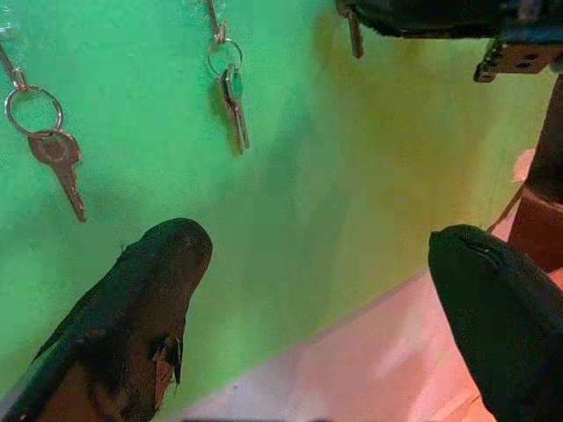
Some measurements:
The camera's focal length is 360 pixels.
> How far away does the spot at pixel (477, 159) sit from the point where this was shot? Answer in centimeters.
37.0 cm
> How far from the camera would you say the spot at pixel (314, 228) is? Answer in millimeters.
284 mm
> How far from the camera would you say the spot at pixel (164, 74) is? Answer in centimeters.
18.0 cm
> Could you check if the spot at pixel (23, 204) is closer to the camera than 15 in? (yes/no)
yes
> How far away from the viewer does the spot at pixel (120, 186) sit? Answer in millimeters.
191 mm
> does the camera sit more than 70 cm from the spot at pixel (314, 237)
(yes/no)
no
